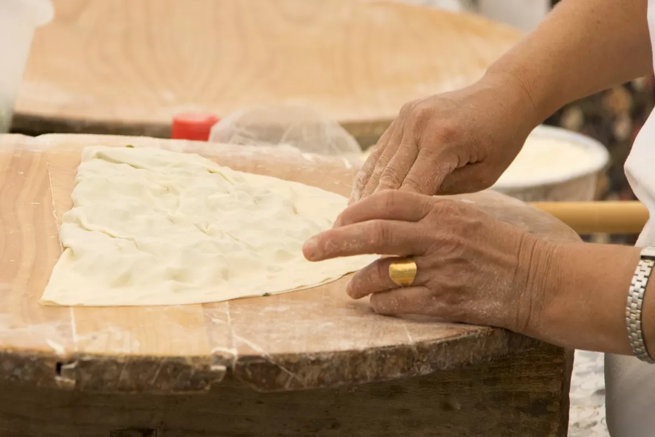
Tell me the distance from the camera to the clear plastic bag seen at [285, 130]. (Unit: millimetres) 1195
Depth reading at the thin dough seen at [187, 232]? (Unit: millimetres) 877
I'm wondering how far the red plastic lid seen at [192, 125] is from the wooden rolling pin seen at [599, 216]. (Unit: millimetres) 404
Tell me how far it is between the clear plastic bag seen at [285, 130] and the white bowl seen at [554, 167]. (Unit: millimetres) 317
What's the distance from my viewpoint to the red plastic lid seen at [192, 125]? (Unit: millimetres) 1178
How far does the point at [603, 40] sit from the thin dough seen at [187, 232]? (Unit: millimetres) 379
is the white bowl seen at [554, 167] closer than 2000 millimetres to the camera Yes
